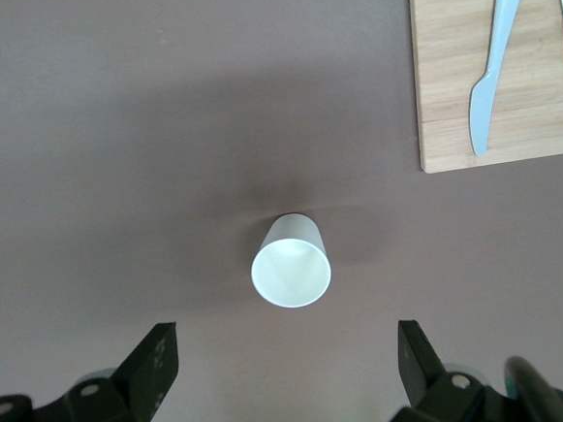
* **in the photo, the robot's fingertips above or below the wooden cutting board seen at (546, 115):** Below
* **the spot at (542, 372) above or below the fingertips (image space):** Below
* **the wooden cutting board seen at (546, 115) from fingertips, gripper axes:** Right: 25.0 centimeters, up: 11.0 centimeters, forward: 22.5 centimeters
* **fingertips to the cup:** 24.2 centimeters
